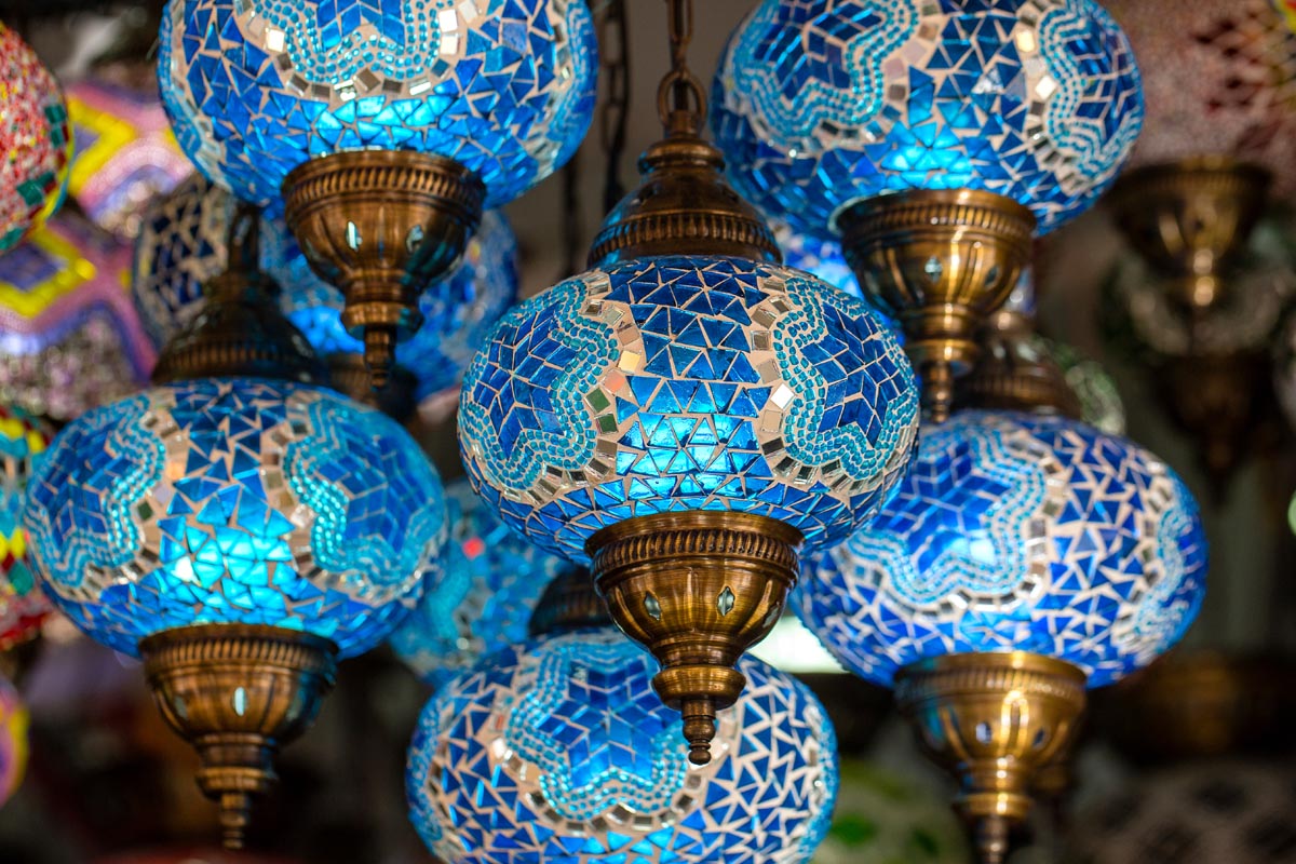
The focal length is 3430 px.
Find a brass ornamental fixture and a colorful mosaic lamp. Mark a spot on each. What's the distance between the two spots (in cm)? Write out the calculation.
Brass ornamental fixture: pixel (939, 272), depth ≈ 139.6 cm
Colorful mosaic lamp: pixel (238, 528), depth ≈ 136.3 cm
Difference in the image plane ≈ 30.0 cm
Depth difference = 139.6 - 136.3 = 3.3 cm
Total distance = √(difference in the image plane² + depth difference²) = √(30.0² + 3.3²) = 30.2 cm
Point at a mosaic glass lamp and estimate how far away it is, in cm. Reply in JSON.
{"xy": [687, 419], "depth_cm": 119.9}
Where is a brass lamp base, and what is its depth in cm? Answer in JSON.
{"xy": [698, 602], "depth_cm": 123.0}
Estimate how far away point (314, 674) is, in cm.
142.0
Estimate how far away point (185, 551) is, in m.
1.362
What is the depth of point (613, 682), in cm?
141.1
